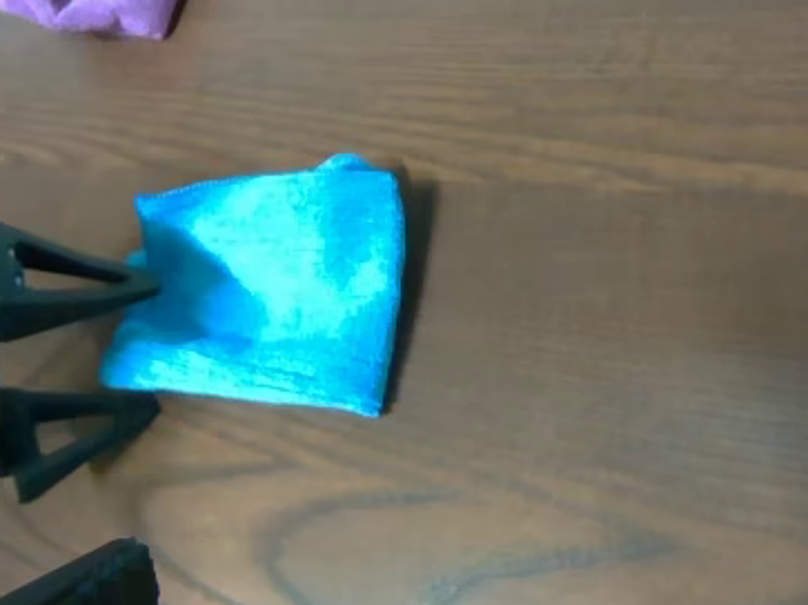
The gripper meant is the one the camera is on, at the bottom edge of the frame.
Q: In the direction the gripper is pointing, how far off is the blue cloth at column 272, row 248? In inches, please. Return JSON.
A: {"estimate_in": 11.9}
